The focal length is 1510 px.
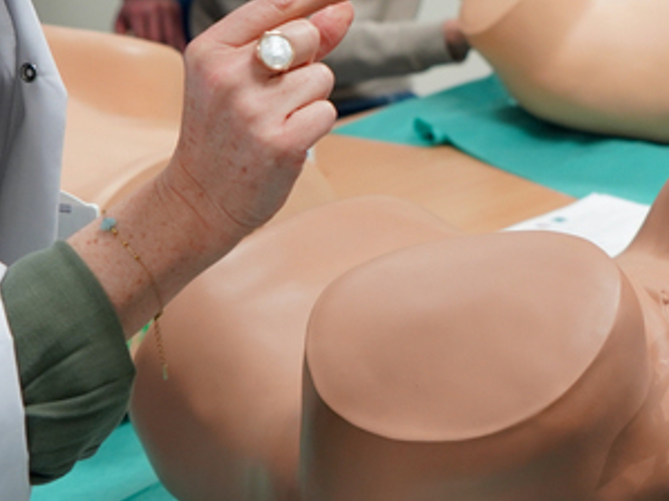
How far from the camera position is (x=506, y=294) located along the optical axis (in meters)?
1.10

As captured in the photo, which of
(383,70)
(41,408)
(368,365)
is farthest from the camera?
(383,70)

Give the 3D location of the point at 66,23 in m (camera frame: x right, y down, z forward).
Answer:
(-0.66, -0.57, 3.86)

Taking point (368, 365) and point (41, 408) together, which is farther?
point (368, 365)

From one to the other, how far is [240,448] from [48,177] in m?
0.27

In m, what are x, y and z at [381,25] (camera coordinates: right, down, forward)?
(0.09, -0.43, 2.86)

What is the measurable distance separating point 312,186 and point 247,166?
0.90m

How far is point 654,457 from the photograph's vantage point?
45.0 inches

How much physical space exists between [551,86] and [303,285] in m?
1.12

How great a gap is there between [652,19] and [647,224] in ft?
3.28

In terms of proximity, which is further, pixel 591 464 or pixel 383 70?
pixel 383 70

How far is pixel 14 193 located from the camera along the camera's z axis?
48.8 inches

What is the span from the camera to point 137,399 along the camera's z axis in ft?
4.51

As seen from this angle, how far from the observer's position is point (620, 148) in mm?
2343

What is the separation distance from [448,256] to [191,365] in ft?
0.94

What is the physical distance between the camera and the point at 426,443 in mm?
1072

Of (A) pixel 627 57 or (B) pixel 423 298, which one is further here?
(A) pixel 627 57

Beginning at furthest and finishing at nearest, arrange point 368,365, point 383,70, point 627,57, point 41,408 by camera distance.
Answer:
point 383,70, point 627,57, point 368,365, point 41,408

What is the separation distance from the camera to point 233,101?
0.92 meters

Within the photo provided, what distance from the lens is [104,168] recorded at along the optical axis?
194 centimetres

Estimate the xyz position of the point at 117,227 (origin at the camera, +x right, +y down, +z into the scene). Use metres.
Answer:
(-0.13, -0.02, 0.97)

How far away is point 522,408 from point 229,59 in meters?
0.33

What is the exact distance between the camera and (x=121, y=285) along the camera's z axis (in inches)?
37.8
